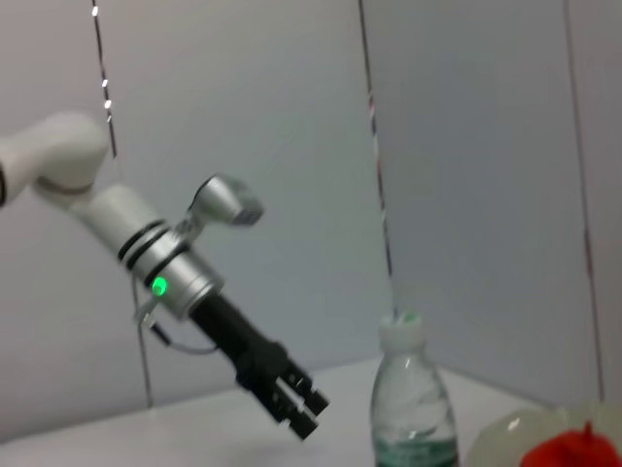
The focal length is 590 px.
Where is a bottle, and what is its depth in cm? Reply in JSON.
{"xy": [413, 427], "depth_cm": 39.9}
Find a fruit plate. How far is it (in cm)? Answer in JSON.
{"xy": [506, 440], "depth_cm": 50.4}
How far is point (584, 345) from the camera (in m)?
0.627
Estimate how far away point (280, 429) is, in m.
0.704
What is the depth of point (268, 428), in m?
0.711
